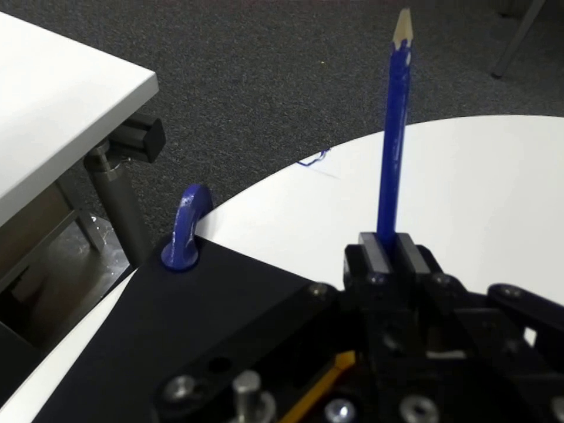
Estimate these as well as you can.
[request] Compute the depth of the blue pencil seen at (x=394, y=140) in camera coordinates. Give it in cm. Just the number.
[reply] 14.8
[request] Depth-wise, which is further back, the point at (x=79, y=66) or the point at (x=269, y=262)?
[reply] point at (x=79, y=66)
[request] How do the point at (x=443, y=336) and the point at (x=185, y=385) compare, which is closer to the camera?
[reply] point at (x=185, y=385)
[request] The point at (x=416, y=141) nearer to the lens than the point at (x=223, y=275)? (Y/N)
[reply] N
